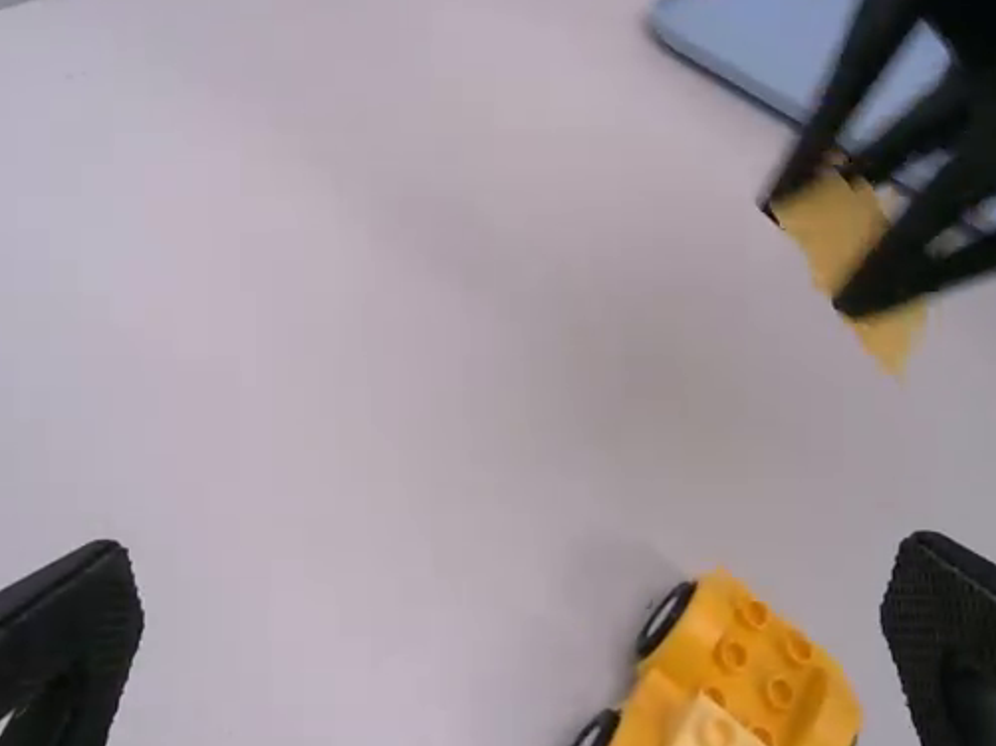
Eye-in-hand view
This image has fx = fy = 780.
**Question:** In this picture, the yellow block @ <836, 221> is left of the gripper or right?
[a] left
[b] right
**Answer:** b

**Question:** Give the along-axis distance from the fingertip plane to the yellow block @ <836, 221>.
[a] 16.2 cm
[b] 11.5 cm
**Answer:** b

